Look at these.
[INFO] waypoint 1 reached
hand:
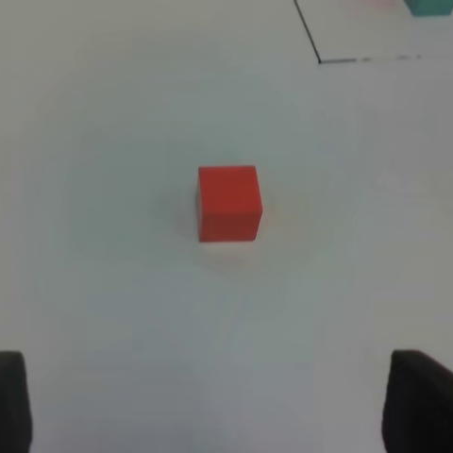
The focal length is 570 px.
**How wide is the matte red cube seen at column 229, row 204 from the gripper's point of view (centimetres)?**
roughly 4.1 centimetres

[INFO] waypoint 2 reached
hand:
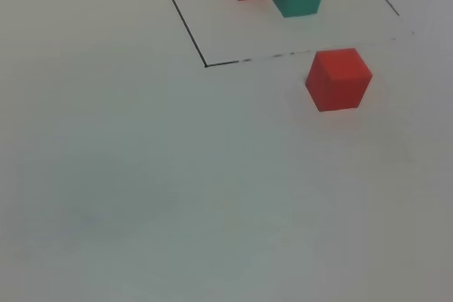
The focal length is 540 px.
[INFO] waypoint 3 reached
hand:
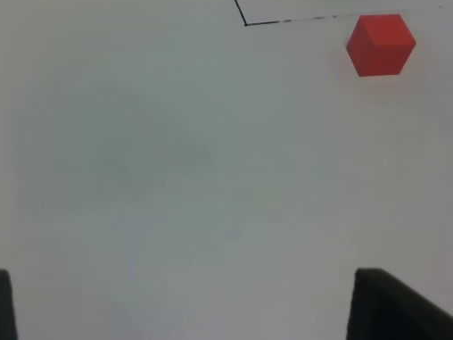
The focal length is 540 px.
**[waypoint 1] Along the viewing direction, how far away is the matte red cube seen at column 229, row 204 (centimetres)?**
It's roughly 37.0 centimetres from the lens.

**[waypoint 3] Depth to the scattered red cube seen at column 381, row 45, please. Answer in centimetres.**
47.5 centimetres from the camera.

